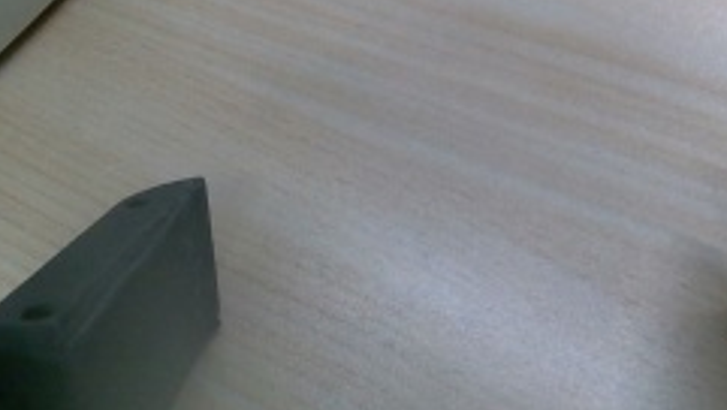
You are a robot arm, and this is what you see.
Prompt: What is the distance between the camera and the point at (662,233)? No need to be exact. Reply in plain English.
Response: In camera coordinates, the point at (662,233) has a depth of 11 centimeters.

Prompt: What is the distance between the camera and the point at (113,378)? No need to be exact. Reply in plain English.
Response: In camera coordinates, the point at (113,378) has a depth of 7 centimeters.

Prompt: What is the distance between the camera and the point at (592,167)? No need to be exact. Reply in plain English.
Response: In camera coordinates, the point at (592,167) has a depth of 12 centimeters.

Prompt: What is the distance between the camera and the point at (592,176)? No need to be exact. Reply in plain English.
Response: In camera coordinates, the point at (592,176) has a depth of 11 centimeters.

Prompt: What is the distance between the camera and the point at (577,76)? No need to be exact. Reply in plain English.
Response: In camera coordinates, the point at (577,76) has a depth of 12 centimeters.

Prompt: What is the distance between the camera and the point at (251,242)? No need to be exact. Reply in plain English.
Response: In camera coordinates, the point at (251,242) has a depth of 12 centimeters.

